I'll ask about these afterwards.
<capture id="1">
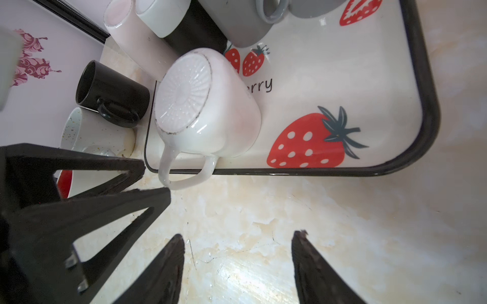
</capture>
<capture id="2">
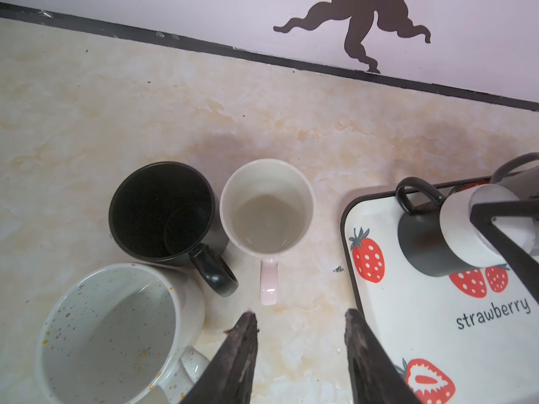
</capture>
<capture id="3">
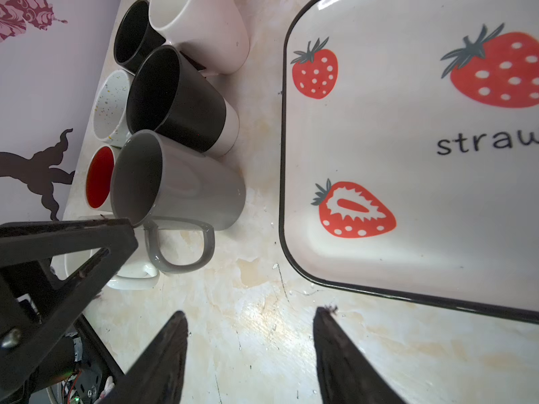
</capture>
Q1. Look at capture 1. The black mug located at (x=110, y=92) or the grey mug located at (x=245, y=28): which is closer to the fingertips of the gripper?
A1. The grey mug

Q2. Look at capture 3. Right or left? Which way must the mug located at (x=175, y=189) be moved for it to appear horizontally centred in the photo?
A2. Right

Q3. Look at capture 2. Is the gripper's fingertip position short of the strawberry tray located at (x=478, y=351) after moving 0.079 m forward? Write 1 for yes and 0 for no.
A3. 1

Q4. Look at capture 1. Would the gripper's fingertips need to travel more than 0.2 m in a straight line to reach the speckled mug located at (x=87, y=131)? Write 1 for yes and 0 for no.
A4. 1

